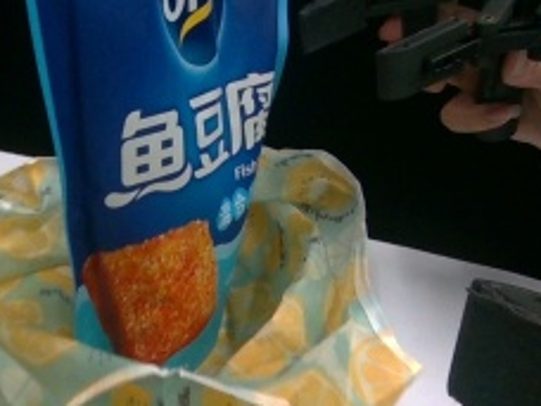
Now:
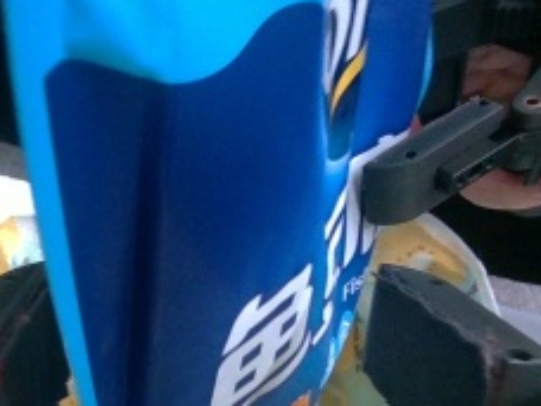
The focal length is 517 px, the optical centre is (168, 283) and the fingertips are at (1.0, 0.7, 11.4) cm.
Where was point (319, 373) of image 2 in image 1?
[213, 211]
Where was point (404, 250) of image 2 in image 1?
[307, 176]
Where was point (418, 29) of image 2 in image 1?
[270, 9]
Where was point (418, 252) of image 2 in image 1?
[319, 178]
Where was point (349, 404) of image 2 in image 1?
[274, 295]
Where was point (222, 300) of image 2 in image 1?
[116, 98]
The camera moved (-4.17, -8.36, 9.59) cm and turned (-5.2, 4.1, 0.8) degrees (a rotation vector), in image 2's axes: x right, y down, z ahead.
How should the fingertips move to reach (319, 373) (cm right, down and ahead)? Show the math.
In image 1: (213, 211)
Lens distortion: small
Corrected for the turn = (213, 211) rotated by (5.2, -4.1, -0.8) degrees = (175, 162)
Shift in y = 162 - 373 = -211 px
Pixels from centre = 162 - 283 = -121 px
Depth = (focal length × move down - pixels from centre × move ahead) / shift = (517 × (-8.36) - (-121) × 9.59) / (-211) = (-4322.12 - (-1160.39)) / (-211) = -3161.73 / (-211) = 15.0 cm
Right of the camera = (x - centre x) × depth / focal length = (319 - 168) × 15.0 / 517 = 4.4 cm
Down from the camera = (y - centre y) × depth / focal length = (373 - 283) × 15.0 / 517 = 2.6 cm
From the fingertips = (right, down, depth) - fingertips = (4.4, 2.6, 15.0) - (1.0, 0.7, 11.4) = (3.4, 1.9, 3.6) cm
Would the fingertips close on that exact spot? no
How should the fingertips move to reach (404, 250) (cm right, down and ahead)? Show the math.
In image 1: (307, 176)
Lens distortion: small
Corrected for the turn = (307, 176) rotated by (5.2, -4.1, -0.8) degrees = (269, 126)
Shift in x = 269 - 404 = -135 px
Pixels from centre = 269 - 168 = 101 px
Depth = (focal length × move right - pixels from centre × move ahead) / shift = (517 × (-4.17) - 101 × 9.59) / (-135) = (-2155.89 - 968.59) / (-135) = -3124.48 / (-135) = 23.1 cm
Right of the camera = (x - centre x) × depth / focal length = (404 - 168) × 23.1 / 517 = 10.5 cm
Down from the camera = (y - centre y) × depth / focal length = (250 - 283) × 23.1 / 517 = -1.5 cm
From the fingertips = (right, down, depth) - fingertips = (10.5, -1.5, 23.1) - (1.0, 0.7, 11.4) = (9.5, -2.2, 11.7) cm
Would the fingertips close on that exact spot? no
